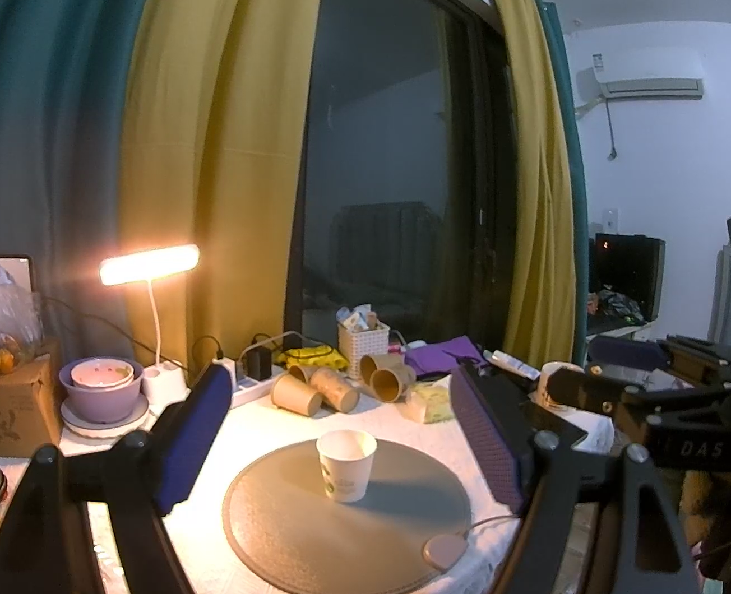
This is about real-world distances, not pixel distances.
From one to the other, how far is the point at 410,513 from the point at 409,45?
1371 mm

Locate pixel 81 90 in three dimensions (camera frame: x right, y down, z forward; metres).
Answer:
(-0.491, -0.362, 0.363)

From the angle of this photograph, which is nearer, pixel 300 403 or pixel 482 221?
pixel 300 403

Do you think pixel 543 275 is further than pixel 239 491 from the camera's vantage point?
Yes

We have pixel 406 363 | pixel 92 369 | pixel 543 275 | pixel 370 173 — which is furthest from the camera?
pixel 543 275

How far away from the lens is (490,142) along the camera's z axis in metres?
1.34

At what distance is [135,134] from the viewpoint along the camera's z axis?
17.43 inches

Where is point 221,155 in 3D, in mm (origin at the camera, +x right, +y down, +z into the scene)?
(-275, -273, 582)

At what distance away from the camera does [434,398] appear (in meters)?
0.62

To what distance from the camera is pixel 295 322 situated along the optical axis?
2.775 feet

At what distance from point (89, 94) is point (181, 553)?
70.9 cm

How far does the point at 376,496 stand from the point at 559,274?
3.995 feet

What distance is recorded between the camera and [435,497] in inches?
16.43

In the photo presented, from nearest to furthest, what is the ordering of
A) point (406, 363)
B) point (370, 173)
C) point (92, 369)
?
point (92, 369), point (406, 363), point (370, 173)

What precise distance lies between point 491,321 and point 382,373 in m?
0.89

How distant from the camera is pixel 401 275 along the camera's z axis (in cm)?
123.1

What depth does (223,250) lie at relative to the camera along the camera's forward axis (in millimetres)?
630

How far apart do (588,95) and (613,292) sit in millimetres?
1446

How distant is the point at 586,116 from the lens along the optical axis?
6.133 ft

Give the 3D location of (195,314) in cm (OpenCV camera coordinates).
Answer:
(-34.8, 3.9, 64.6)

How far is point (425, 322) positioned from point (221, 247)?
940 millimetres

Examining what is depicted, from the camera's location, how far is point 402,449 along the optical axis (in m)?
0.54

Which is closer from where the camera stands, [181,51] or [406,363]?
[181,51]
